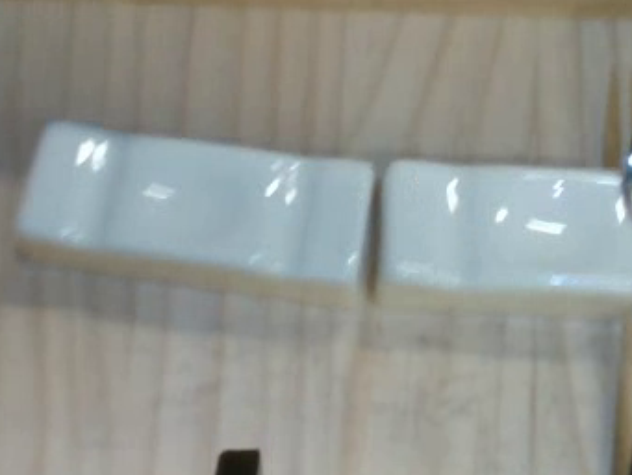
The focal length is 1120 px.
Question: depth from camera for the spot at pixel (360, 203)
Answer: ~33.8 centimeters

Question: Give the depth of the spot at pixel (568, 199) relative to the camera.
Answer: ~33.6 centimeters

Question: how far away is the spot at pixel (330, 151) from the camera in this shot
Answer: ~36.1 centimeters

